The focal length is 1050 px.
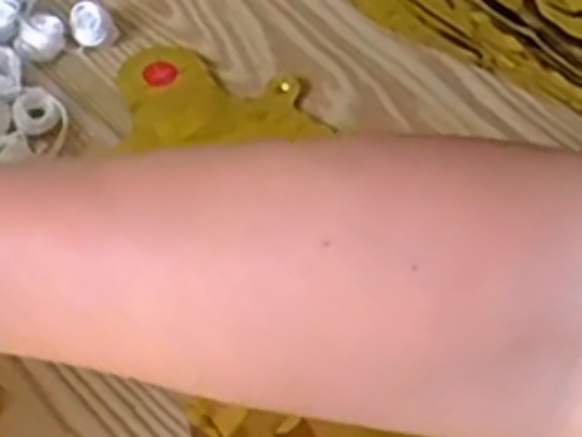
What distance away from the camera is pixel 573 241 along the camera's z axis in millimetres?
247

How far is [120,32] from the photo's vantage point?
48.6 centimetres

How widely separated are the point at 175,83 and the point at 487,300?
252 millimetres

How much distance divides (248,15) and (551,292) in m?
0.29

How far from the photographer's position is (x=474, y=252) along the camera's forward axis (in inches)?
9.73

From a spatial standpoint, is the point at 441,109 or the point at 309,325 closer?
the point at 309,325

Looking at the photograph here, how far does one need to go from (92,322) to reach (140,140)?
0.603ft

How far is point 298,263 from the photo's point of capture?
251 millimetres

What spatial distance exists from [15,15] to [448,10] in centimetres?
20.8

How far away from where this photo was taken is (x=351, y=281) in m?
0.25

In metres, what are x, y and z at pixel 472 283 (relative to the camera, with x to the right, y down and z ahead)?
(0.041, 0.015, 0.245)

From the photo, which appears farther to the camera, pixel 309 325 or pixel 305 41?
pixel 305 41

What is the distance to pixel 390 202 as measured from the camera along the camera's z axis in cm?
25.6

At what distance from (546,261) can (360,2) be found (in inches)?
11.75

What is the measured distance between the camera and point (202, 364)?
268 millimetres

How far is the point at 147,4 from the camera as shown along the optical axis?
1.642 feet

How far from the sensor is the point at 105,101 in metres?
0.46

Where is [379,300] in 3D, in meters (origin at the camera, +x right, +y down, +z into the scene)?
(0.021, 0.019, 0.248)

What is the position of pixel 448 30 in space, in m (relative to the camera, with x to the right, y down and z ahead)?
(0.075, -0.090, 0.518)

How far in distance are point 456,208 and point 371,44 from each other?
262 mm

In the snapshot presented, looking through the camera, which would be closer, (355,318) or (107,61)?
(355,318)
